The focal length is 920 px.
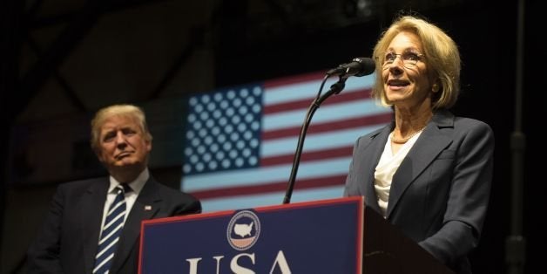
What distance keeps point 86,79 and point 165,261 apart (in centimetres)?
513

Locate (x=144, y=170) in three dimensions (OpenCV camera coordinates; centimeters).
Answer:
(-52, 13, 371)

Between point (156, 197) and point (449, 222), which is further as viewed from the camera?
point (156, 197)

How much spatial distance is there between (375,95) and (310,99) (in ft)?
7.07

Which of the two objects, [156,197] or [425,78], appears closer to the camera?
[425,78]

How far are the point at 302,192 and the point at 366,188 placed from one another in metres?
2.34

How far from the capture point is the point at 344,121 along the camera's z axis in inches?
186

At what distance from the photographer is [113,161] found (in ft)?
12.1

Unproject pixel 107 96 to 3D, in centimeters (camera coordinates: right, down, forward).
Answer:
(-124, -30, 689)

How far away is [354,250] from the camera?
1821 millimetres

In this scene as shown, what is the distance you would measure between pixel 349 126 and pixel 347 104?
0.12 m

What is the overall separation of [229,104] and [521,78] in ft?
10.8

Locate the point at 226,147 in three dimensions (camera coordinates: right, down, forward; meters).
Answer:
(-0.27, 0.06, 5.29)

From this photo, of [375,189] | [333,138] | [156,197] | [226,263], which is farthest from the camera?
[333,138]

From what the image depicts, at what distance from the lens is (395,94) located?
2.54 metres

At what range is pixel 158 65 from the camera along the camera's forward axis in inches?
260

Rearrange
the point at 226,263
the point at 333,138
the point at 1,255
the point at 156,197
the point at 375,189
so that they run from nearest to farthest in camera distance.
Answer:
the point at 226,263
the point at 375,189
the point at 156,197
the point at 333,138
the point at 1,255

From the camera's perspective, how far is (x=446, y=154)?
2402mm

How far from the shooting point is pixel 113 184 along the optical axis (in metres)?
3.64

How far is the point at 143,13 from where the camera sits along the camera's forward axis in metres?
6.82

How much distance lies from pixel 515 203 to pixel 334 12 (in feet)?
11.7

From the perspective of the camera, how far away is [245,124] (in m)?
5.22
